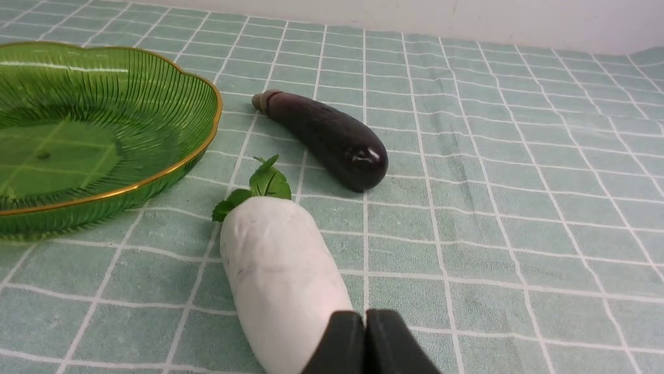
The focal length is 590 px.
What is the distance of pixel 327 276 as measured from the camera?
10.93 inches

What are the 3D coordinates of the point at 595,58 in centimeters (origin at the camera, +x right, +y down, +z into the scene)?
(32.1, -15.7, 71.7)

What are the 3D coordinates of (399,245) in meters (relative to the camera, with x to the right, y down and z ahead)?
(0.044, 0.038, 0.376)

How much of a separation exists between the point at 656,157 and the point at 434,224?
24.2 centimetres

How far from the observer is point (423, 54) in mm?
681

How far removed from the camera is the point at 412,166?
0.464m

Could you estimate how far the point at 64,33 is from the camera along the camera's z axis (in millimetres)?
636

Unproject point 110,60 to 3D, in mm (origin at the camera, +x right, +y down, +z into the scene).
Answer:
(-188, -107, 510)

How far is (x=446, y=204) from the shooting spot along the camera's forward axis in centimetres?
41.9

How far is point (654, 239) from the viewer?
403 millimetres

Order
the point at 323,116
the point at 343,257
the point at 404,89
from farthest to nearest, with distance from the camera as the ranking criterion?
the point at 404,89
the point at 323,116
the point at 343,257

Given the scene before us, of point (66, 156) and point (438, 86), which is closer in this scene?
point (66, 156)

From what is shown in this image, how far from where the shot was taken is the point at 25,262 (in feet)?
1.082

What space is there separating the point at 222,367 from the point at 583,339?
19.4cm

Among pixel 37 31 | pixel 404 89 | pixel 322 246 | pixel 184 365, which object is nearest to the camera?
pixel 184 365

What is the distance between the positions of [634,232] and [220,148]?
0.309 meters

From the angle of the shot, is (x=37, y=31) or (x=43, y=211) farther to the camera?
(x=37, y=31)

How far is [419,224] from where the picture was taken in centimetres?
39.7

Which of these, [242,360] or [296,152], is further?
[296,152]

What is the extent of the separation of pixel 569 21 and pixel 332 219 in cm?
49.8

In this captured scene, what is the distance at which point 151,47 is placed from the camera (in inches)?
24.73

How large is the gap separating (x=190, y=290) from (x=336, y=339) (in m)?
0.241

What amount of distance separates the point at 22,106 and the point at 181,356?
294 millimetres
